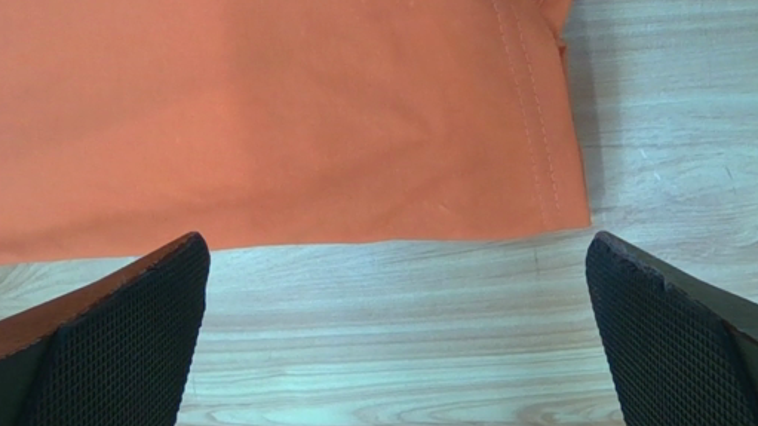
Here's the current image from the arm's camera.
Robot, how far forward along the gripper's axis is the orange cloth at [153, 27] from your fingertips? Approx. 14.1 cm.
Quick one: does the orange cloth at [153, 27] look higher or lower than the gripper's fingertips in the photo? Higher.
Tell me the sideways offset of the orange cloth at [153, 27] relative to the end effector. Left: 10.8 cm.
